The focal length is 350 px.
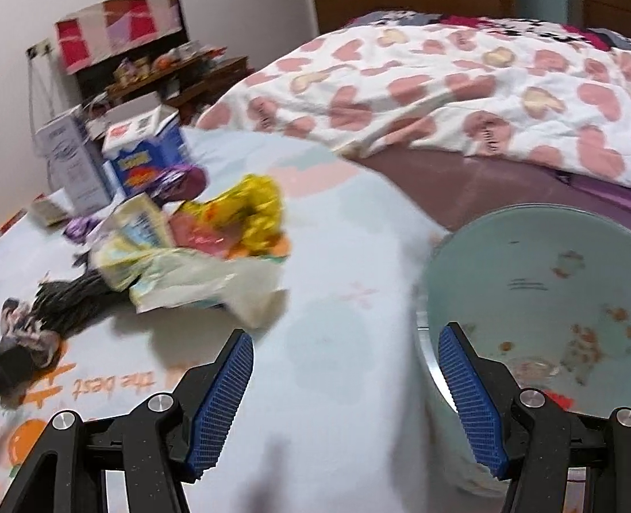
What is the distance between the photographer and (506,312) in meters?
0.32

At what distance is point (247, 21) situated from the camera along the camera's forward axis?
8.926ft

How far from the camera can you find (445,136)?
2.123ft

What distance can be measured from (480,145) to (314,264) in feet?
1.81

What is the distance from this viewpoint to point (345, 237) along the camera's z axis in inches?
9.66

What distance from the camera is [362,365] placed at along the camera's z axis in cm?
17.1

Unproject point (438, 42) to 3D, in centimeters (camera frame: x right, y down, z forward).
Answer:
(37.4, -66.7, 91.2)

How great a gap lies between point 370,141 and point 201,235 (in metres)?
0.57

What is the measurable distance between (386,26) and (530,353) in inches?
44.76

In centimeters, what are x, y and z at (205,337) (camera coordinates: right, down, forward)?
(-6.7, 5.0, 20.6)

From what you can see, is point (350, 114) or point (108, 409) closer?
point (108, 409)

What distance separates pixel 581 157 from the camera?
1.689ft

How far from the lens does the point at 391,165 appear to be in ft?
2.38

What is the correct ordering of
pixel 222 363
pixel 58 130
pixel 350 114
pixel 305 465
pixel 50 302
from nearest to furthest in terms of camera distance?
pixel 222 363
pixel 305 465
pixel 50 302
pixel 58 130
pixel 350 114

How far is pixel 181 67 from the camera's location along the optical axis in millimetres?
1837

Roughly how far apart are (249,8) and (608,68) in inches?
120.26

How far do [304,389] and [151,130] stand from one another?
0.30 m

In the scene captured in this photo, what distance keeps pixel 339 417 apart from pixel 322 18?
4.40 metres

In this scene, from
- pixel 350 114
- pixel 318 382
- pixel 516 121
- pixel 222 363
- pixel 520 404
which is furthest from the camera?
pixel 350 114

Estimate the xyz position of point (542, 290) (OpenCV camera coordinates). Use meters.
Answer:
(0.219, 0.035, 0.294)

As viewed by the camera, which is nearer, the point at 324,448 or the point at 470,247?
the point at 324,448

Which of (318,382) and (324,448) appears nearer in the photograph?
(324,448)

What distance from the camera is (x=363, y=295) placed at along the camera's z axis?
205 millimetres
